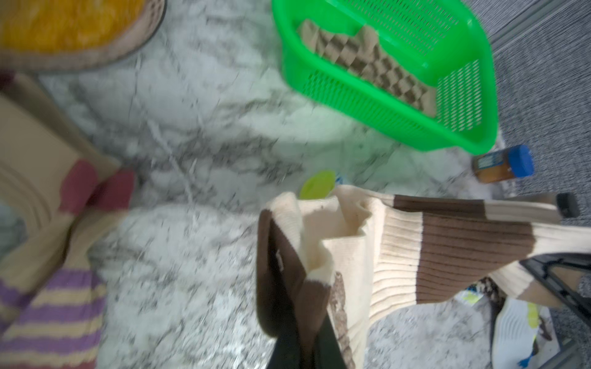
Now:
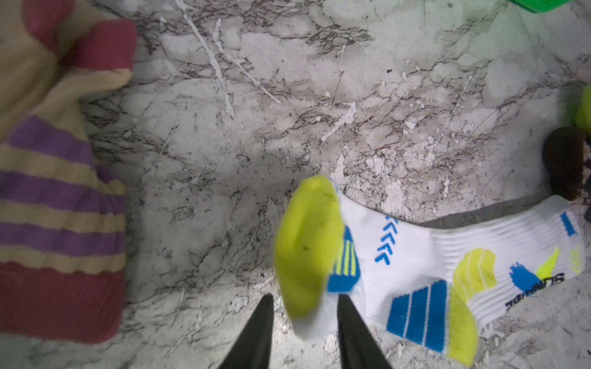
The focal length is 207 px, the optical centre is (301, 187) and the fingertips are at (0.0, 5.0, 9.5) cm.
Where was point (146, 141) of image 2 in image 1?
[128, 251]
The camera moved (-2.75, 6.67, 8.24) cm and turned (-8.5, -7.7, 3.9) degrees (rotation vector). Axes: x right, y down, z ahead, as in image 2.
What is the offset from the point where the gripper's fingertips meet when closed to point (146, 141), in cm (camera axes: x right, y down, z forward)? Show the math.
Match in image 1: (128, 251)
Lens distortion: small, but non-square pixels can throw off triangulation
Depth by eye ≈ 14.6 cm
Right of the camera ≈ -11.0 cm
Down from the camera ≈ -3.1 cm
Offset = (right, down, depth) - fingertips = (-11.0, -3.1, 14.6) - (0.0, 5.0, 9.5) = (-11.0, -8.1, 5.1) cm
Is that point where the fingertips would close? no
